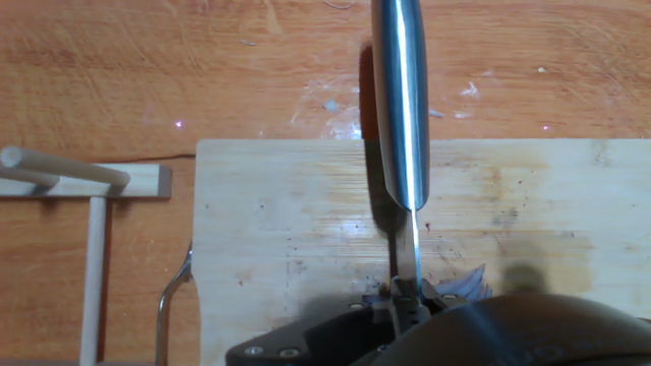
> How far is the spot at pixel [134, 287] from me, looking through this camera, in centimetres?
28.4 centimetres
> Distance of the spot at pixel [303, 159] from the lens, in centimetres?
27.3 centimetres
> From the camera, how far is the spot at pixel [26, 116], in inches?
11.8 inches
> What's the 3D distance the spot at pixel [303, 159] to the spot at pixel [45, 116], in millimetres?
173 millimetres
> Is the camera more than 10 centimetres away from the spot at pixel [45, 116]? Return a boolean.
true
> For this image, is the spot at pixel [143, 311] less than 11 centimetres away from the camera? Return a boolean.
false
